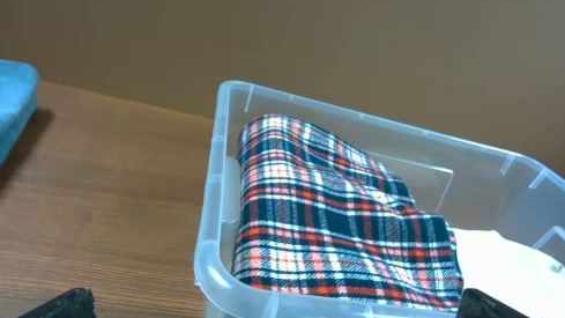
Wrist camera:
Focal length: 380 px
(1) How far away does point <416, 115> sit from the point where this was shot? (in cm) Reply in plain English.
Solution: The depth of point <416, 115> is 64.0 cm.
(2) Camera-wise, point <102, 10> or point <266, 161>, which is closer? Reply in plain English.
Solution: Weighing point <102, 10> against point <266, 161> for camera distance, the nearer is point <266, 161>.
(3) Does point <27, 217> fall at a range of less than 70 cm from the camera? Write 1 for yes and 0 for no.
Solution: 1
